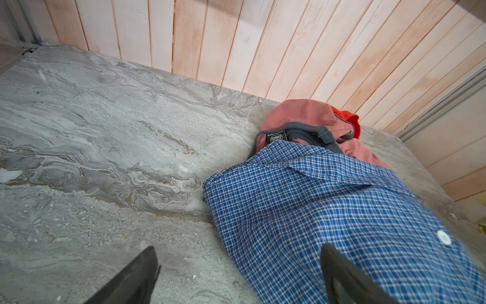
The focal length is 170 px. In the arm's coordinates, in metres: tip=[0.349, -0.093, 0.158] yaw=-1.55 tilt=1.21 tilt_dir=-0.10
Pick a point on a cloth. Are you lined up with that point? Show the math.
Cloth: at (286, 202)
Going straight down, the gripper lands at: (199, 288)
Error right in the image ≈ 0.085 m
Error up in the image ≈ 0.074 m
Image right, in the arm's axes = (cos(yaw), sin(yaw)) = (cos(-1.55), sin(-1.55)) = (0.021, -1.000)
Image up, in the arm's axes = (-sin(yaw), cos(yaw)) = (1.000, 0.021)
Move = error right · image right + error up · image up = 0.085 · (0.021, -1.000) + 0.074 · (1.000, 0.021) = (0.076, -0.083) m
New position = tip + move = (0.349, -0.093) + (0.076, -0.083) = (0.425, -0.176) m
Length of the move = √(0.076² + (-0.083)²) = 0.113 m
Lined up (within 0.02 m)? 0.113 ≥ 0.02, so no
